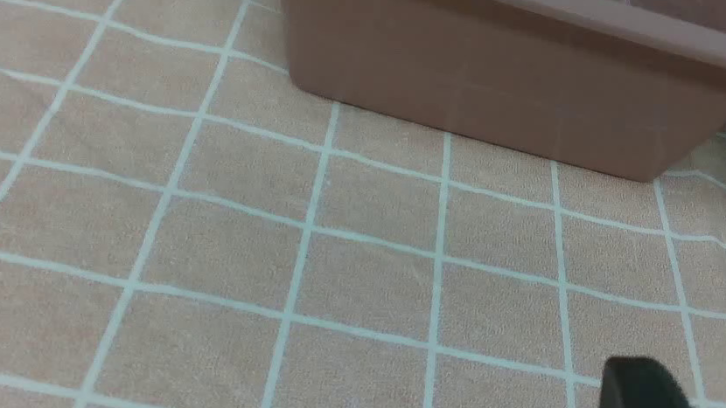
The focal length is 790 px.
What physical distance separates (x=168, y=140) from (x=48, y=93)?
47 mm

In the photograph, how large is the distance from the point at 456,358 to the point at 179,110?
0.144 m

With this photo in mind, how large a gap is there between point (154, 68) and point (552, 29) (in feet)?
0.520

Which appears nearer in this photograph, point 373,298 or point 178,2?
point 373,298

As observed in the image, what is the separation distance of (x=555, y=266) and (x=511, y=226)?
0.023 meters

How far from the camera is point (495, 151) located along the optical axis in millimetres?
337

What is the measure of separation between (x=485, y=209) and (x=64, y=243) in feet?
0.505

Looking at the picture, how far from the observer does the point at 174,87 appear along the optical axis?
0.321 metres

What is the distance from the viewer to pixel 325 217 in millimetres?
295

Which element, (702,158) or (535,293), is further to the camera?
(702,158)

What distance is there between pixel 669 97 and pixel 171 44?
7.91 inches

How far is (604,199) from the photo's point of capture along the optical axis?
334 mm

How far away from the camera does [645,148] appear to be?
1.047ft

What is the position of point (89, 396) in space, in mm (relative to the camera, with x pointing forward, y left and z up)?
(234, 79, -56)

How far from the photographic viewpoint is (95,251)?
0.872ft

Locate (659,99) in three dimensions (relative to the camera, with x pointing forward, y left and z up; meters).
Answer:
(0.290, -0.111, 0.039)

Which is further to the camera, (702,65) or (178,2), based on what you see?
(178,2)

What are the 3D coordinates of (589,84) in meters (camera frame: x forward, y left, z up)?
(0.291, -0.084, 0.045)

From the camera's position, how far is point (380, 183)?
31.1cm

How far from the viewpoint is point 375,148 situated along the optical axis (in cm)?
32.3

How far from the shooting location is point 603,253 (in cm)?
31.4
